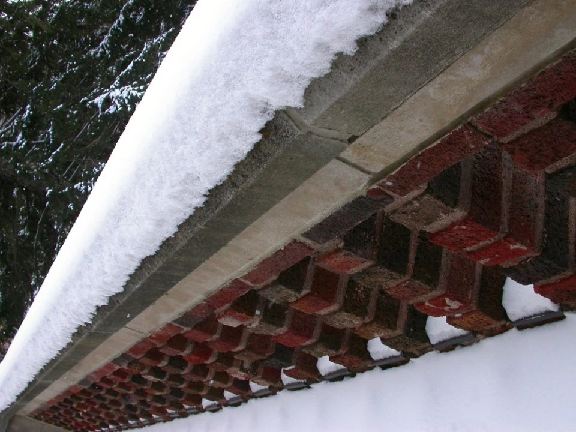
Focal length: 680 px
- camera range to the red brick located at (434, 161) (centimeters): 97
